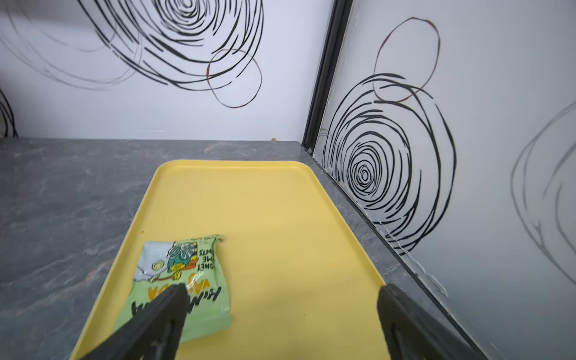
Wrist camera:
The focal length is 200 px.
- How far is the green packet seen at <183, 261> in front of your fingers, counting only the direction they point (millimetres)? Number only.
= 87
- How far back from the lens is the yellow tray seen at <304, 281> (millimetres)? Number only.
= 217
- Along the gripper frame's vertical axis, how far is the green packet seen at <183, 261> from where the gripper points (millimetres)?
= down by 76
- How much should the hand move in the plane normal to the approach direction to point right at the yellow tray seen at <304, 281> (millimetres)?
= right by 23 / down by 101
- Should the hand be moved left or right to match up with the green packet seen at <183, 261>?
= left
